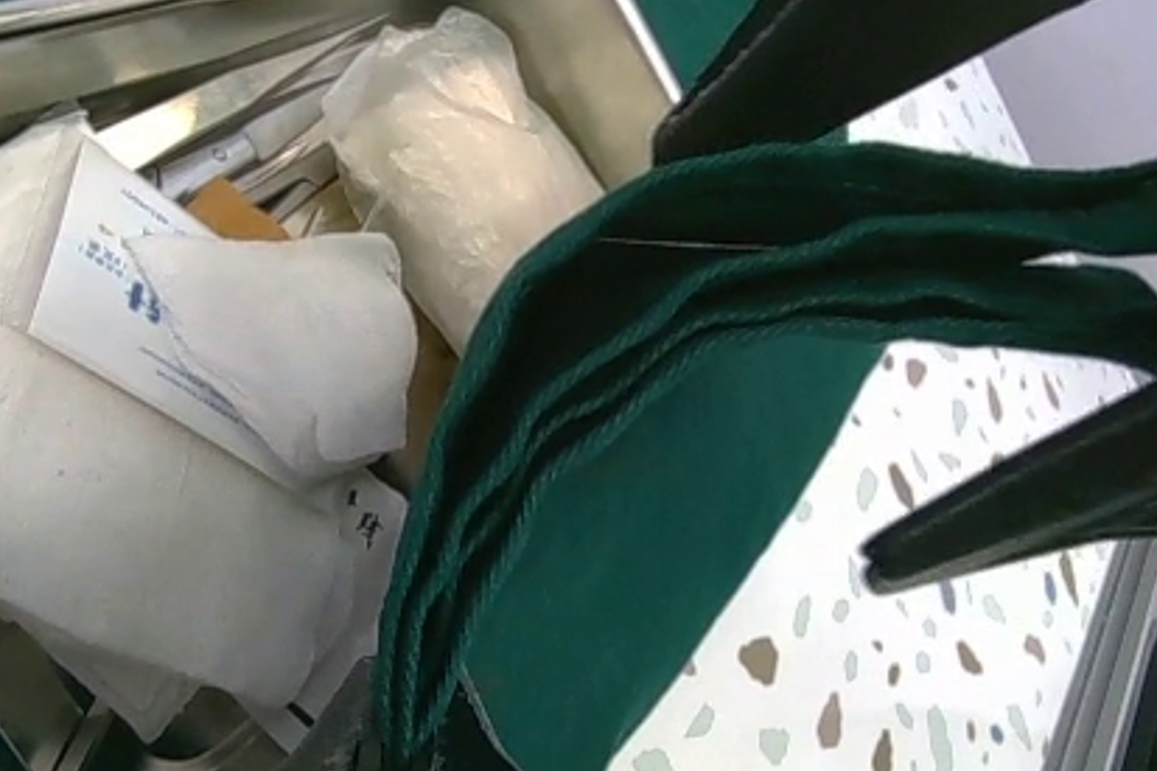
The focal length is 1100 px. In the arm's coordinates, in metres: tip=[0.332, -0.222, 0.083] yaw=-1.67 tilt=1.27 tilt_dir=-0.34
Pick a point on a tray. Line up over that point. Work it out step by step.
Tray: pixel (119, 4)
Where the gripper would land: (186, 728)
Offset right in the picture ≈ -0.042 m
Offset up in the picture ≈ 0.112 m
Picture right, in the arm's axes = (cos(yaw), sin(yaw)) = (cos(-1.67), sin(-1.67)) = (-0.099, -0.995)
Picture up, in the arm's axes = (-sin(yaw), cos(yaw)) = (0.995, -0.099)
Move = offset right · picture right + offset up · picture up = -0.042 · (-0.099, -0.995) + 0.112 · (0.995, -0.099) = (0.116, 0.031) m
Goal = tip + move = (0.332, -0.222) + (0.116, 0.031) = (0.448, -0.191) m
Distance to move = √(0.116² + 0.031²) = 0.120 m
Lined up to begin with (within 0.02 m)? 0.120 ≥ 0.02, so no
